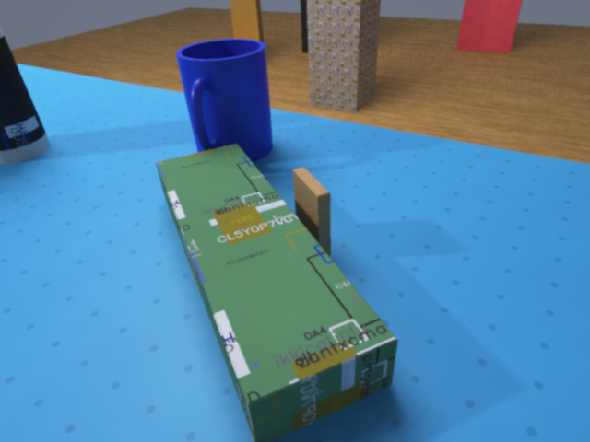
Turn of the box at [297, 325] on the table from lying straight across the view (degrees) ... 66
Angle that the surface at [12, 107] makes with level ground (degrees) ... 90
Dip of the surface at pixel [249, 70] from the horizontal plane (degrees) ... 90
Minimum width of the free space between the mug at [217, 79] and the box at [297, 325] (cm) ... 1.3
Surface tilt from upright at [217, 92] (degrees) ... 0
